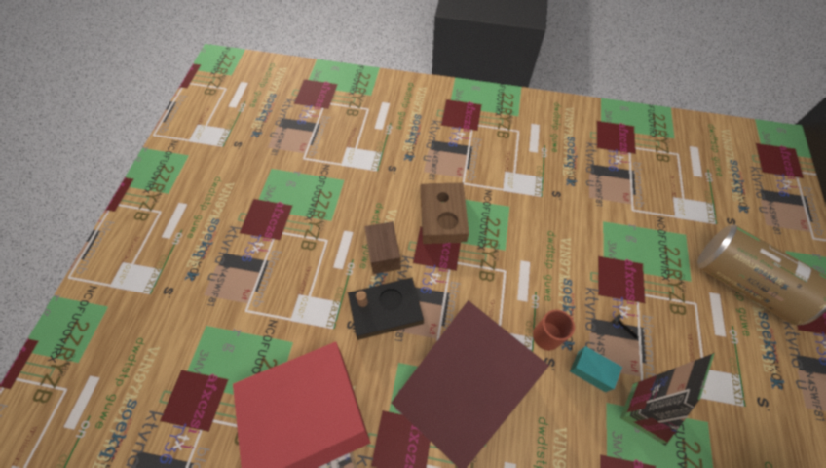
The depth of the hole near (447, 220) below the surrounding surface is 0.4in.
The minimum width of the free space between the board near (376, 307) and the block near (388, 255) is 0.8in.
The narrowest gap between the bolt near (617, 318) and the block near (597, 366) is 1.8in.
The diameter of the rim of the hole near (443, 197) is 0.6in.
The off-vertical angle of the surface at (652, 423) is 0°.
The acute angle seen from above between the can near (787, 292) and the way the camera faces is 51°.
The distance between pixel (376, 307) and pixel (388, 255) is 2.5in.
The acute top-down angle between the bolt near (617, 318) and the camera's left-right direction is 50°.
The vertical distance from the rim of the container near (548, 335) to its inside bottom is 1.7in.
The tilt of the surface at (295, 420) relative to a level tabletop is 19°.
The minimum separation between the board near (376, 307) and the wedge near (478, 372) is 1.2in.
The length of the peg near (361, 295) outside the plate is 0.9in.
